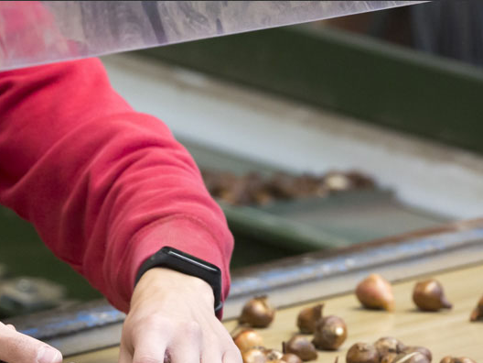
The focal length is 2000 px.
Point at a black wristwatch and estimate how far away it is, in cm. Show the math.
Pixel: (185, 269)
Edge pixels: (148, 257), (220, 281)
Size in pixels = √((220 − 148)² + (281 − 257)²) = 76 px
Real size ≈ 6.2 cm
Depth = focal length × real size ÷ size in pixels = 2000 × 6.2 ÷ 76 = 163.2 cm
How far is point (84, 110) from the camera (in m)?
1.858
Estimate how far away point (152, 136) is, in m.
1.806
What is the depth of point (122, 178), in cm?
176.7
